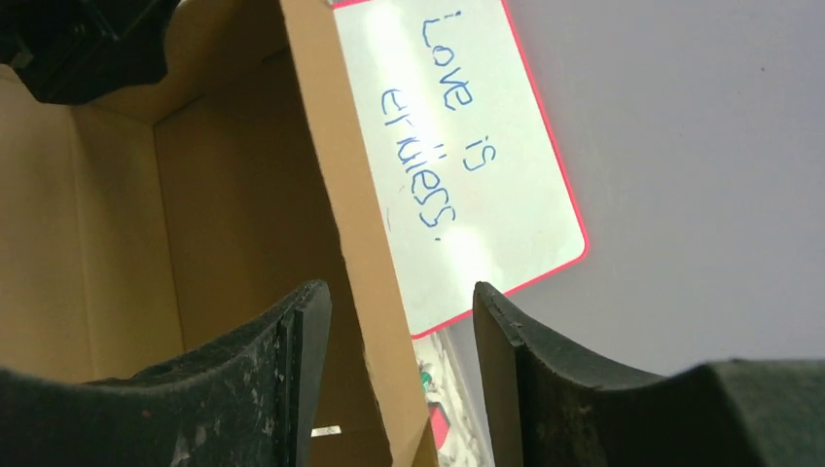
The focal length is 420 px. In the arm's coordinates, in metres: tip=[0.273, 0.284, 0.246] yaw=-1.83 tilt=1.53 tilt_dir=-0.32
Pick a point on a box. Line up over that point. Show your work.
Box: pixel (187, 194)
Going straight down, the gripper lands at: (79, 388)
Gap right in the image ≈ -0.001 m
Gap up in the image ≈ 0.137 m
Image right, in the arm's axes = (cos(yaw), sin(yaw)) = (cos(-1.83), sin(-1.83)) = (-0.256, -0.967)
Image up, in the arm's axes = (-sin(yaw), cos(yaw)) = (0.967, -0.256)
Move = gap right × image right + gap up × image up = -0.001 × (-0.256, -0.967) + 0.137 × (0.967, -0.256) = (0.133, -0.034) m
Goal = tip + move = (0.273, 0.284) + (0.133, -0.034) = (0.406, 0.250) m
Distance to move = √(0.133² + (-0.034)²) = 0.137 m
Already lined up (within 0.02 m)? 0.137 ≥ 0.02, so no
